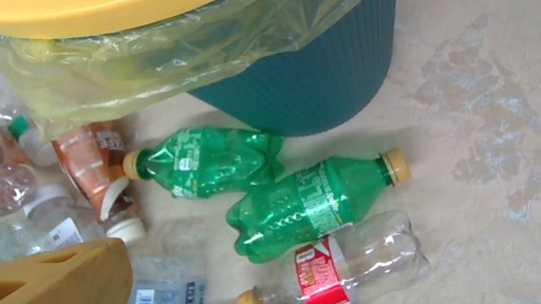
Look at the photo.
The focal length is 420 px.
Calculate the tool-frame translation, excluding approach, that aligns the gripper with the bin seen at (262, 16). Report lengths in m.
0.031 metres to the left; 0.030 metres up
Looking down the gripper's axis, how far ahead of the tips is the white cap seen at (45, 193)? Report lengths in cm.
approx. 25.4 centimetres
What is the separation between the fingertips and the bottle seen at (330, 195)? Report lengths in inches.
approx. 9.6 inches
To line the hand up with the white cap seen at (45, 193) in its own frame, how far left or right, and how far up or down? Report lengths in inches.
11.3 inches to the left; 7.3 inches down
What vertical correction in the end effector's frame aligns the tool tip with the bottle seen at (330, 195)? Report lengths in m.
0.141 metres down
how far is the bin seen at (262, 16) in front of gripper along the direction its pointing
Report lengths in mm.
approx. 99 millimetres
